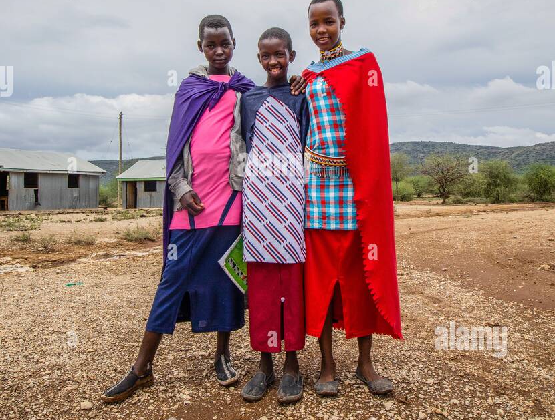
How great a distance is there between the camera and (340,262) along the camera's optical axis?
2.51 m

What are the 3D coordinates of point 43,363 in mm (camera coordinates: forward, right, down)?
(3081, -1805, 1179)

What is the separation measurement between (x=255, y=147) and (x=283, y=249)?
26.7 inches

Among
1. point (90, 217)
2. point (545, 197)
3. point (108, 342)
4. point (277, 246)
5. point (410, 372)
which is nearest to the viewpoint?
point (277, 246)

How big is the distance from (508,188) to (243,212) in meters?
31.8

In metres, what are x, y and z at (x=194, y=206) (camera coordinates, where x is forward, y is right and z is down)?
(2.56, -0.54, -0.02)

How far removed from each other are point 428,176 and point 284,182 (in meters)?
37.4

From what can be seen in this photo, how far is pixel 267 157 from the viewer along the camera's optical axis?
252 cm

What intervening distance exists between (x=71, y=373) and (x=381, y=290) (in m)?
2.29

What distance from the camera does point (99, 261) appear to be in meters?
7.70

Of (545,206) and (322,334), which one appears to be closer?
(322,334)

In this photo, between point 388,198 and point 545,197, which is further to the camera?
point 545,197

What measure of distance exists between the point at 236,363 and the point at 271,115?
1.93 m

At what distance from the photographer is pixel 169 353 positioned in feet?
10.9

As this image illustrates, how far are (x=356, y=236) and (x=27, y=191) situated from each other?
27.7 metres

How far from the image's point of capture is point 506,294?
5029 mm

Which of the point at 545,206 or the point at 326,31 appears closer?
the point at 326,31

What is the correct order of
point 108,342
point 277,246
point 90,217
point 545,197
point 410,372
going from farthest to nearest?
point 545,197 → point 90,217 → point 108,342 → point 410,372 → point 277,246

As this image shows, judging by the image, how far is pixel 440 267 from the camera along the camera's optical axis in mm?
6650

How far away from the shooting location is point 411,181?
128 feet

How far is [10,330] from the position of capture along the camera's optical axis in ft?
12.5

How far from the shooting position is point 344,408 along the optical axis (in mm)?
2370

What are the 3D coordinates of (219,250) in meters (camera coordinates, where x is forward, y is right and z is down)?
(2.63, -0.38, 0.26)
